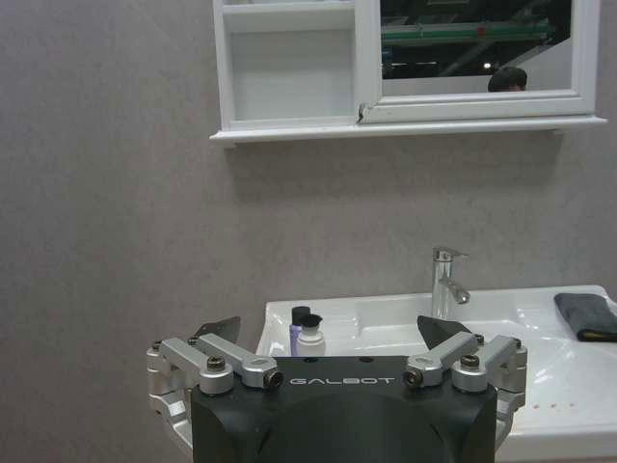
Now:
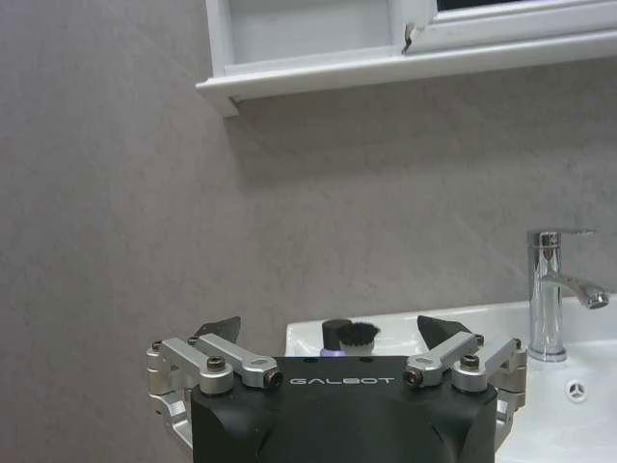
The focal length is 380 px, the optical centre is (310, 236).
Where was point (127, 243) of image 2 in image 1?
[148, 239]
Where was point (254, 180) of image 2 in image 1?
[246, 198]
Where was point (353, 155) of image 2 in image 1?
[320, 184]
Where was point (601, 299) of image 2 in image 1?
[464, 299]
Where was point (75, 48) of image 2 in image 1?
[107, 85]
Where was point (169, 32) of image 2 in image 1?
[183, 78]
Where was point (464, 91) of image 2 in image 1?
[402, 142]
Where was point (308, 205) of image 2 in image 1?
[285, 218]
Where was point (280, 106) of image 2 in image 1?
[267, 143]
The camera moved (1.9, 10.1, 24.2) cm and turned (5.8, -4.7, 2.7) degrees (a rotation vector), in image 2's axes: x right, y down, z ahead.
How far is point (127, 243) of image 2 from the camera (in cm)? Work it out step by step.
In image 1: (148, 239)
Lens distortion: small
Corrected for the turn = (148, 239) rotated by (-5.8, 4.7, -2.7) degrees = (184, 284)
Disparity in x = 184 - 127 = 57 px
Pixels from centre = 184 - 310 = -126 px
Depth = (focal length × move right - pixels from centre × move ahead) / disparity = (380 × 1.9 - (-126) × 24.2) / 57 = (722 - (-3049.2)) / 57 = 3771.2 / 57 = 66.2 cm
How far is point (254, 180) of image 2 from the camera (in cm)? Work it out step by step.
In image 1: (246, 198)
Lens distortion: small
Corrected for the turn = (246, 198) rotated by (-5.8, 4.7, -2.7) degrees = (277, 239)
Disparity in y = 239 - 180 = 59 px
Pixels from centre = 239 - 236 = 3 px
Depth = (focal length × move down - pixels from centre × move ahead) / disparity = (380 × 10.1 - 3 × 24.2) / 59 = (3838 - 72.6) / 59 = 3765.4 / 59 = 63.8 cm
